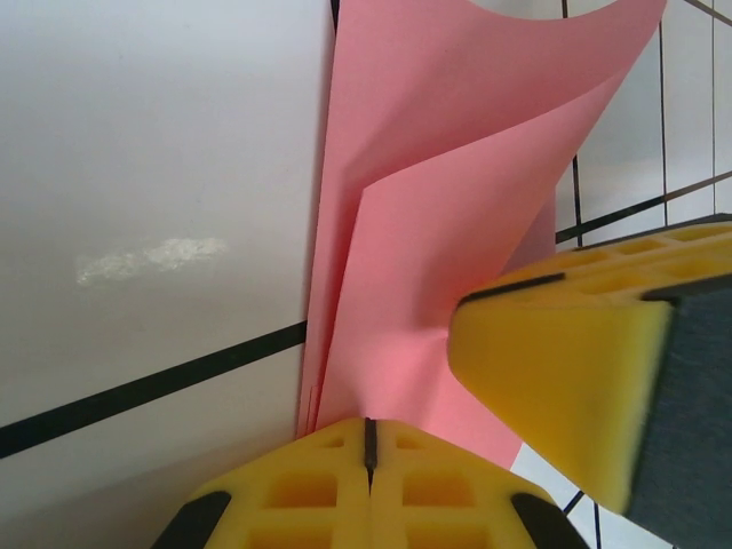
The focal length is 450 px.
the paper @ (x=435, y=230) from gripper fingertips - 5.0 centimeters
